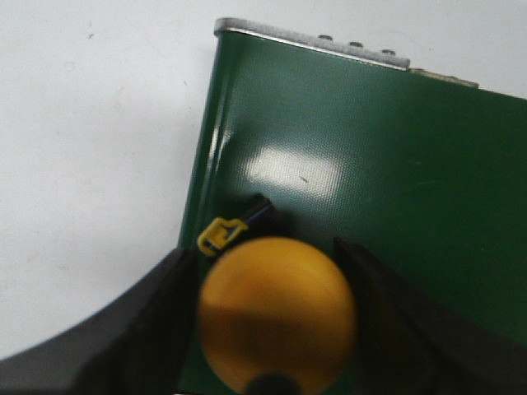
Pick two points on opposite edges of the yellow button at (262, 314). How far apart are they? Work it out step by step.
Physical size ≈ 4.2 cm
Opposite edges: (197, 313), (355, 317)
Size in the image = √((355 − 197)² + (317 − 313)²) = 158 px
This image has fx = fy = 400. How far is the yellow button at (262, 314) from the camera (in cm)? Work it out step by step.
Depth = focal length × physical size ÷ size in the image = 400 × 4.2 ÷ 158 = 10.6 cm
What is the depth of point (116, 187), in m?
0.230
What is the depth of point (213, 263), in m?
0.156
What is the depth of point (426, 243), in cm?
17.6
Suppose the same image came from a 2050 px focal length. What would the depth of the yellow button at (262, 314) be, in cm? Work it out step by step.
Depth = focal length × physical size ÷ size in the image = 2050 × 4.2 ÷ 158 = 54.5 cm
